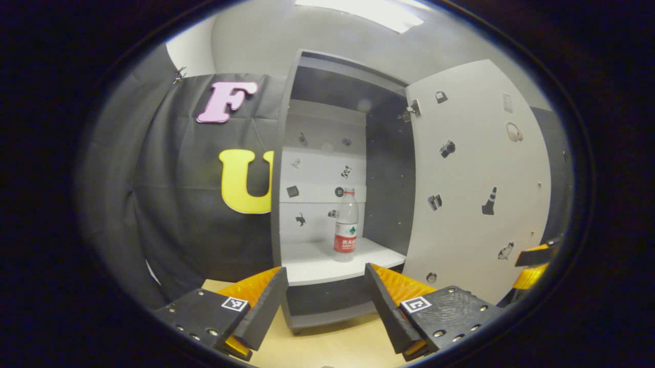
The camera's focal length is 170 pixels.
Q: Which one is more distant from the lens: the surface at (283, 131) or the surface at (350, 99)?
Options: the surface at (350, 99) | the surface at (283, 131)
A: the surface at (350, 99)
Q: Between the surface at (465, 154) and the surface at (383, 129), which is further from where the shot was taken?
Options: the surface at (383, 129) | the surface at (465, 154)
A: the surface at (383, 129)
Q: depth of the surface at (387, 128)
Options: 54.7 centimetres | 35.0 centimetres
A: 54.7 centimetres
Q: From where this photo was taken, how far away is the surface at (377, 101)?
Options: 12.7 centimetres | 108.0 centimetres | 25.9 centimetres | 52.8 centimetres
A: 52.8 centimetres
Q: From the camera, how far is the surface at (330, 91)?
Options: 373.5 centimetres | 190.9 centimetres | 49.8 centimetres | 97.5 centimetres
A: 49.8 centimetres
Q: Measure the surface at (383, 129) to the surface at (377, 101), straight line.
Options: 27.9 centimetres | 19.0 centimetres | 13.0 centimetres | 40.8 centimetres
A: 13.0 centimetres
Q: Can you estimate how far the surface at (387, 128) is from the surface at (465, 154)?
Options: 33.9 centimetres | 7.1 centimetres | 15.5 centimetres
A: 33.9 centimetres
